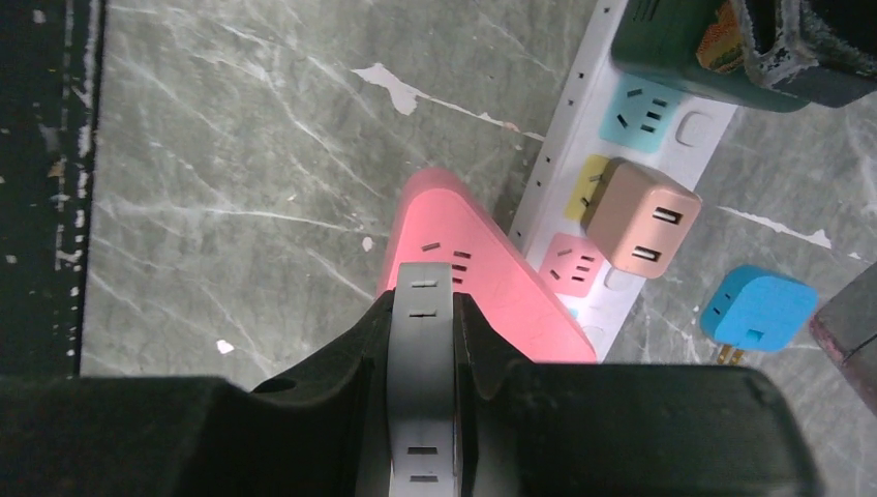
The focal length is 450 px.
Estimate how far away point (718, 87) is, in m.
0.151
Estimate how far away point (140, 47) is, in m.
0.193
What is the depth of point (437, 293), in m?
0.126
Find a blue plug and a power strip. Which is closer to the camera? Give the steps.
Blue plug: at (759, 310), depth: about 29.4 cm
Power strip: at (677, 145), depth: about 21.9 cm
Depths: 21.9 < 29.4
Closer to the camera: power strip
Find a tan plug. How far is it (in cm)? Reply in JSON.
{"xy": [640, 214], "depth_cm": 18.0}
